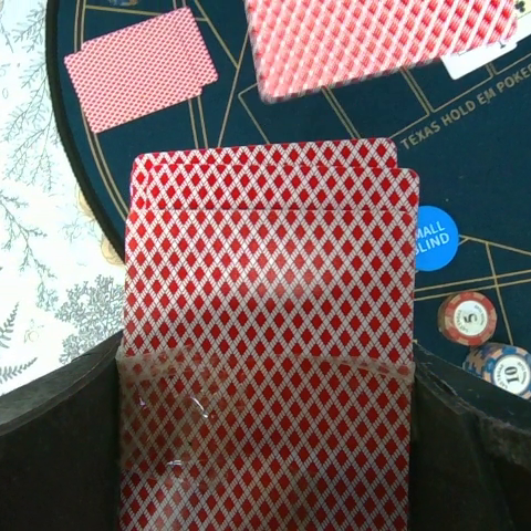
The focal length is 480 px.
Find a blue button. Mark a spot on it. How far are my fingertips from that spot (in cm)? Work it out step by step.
Where the fingertips would meet: pixel (258, 329), depth ≈ 14.9 cm
Blue button: pixel (437, 231), depth ≈ 36.6 cm
Forward = object depth - fingertip depth = 36.6 - 14.9 = 21.7 cm
Right of the fingertips ≈ 13.6 cm
Down from the fingertips ≈ -4.8 cm
Total distance = √(forward² + right² + down²) = √(21.7² + 13.6² + (-4.8)²) = 26.1 cm
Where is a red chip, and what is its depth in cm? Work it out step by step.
Location: (466, 310)
Edge pixels: (438, 319), (496, 319)
Apparent size = 496 - 438 = 58 px
Real size ≈ 4.3 cm
Distance = focal length × real size / apparent size = 480 × 4.3 / 58 = 35.6 cm
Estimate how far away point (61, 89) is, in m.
0.358
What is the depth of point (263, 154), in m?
0.107
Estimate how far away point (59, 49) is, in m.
0.358
